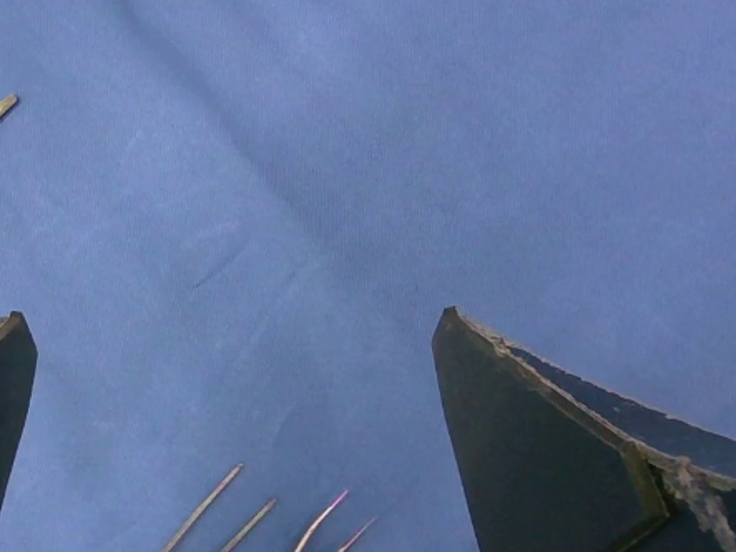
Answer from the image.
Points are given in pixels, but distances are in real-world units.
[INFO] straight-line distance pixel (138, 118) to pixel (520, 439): 17.7 cm.
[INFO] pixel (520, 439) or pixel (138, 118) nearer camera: Pixel (520, 439).
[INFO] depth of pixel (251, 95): 24.3 cm.
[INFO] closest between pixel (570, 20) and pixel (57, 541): Pixel (57, 541).
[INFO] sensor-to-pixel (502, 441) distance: 11.9 cm.
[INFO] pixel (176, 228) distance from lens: 23.2 cm.
